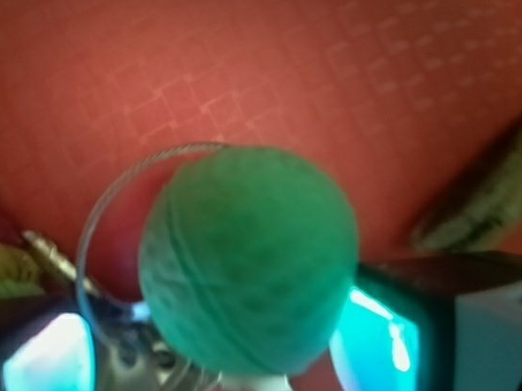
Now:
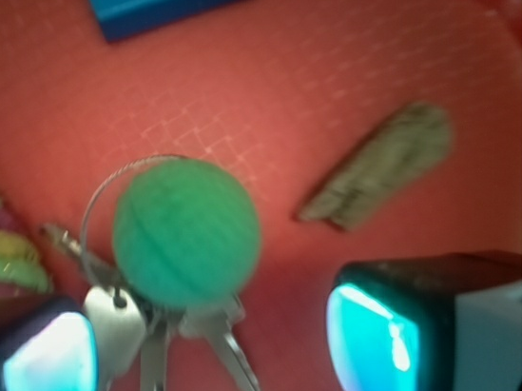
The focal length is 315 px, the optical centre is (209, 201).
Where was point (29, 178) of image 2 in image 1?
[24, 161]
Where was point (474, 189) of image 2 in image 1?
out of view
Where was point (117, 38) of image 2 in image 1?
out of view
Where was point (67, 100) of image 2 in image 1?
[87, 49]
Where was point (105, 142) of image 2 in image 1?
[140, 117]
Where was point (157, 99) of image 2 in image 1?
[220, 61]
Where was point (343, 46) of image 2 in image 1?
[465, 22]
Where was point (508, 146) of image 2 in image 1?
out of view
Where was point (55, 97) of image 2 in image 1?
[70, 44]
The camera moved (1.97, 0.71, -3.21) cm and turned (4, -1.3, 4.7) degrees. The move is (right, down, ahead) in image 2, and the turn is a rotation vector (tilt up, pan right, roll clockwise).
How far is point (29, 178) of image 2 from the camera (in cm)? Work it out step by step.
In image 1: (24, 161)
Lens distortion: small
Corrected for the turn = (24, 161) rotated by (-4, 1.3, -4.7) degrees = (33, 198)
Disparity in y = 198 - 178 = 20 px
Pixels from centre = 198 - 201 = -3 px
Depth = (focal length * move down - pixels from centre * move ahead) / disparity = (315 * 0.71 - (-3) * (-3.21)) / 20 = (223.65 - 9.63) / 20 = 214.02 / 20 = 10.7 cm
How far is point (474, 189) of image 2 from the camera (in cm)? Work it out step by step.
In image 1: out of view, so can't triangulate
Depth ≈ 11.6 cm
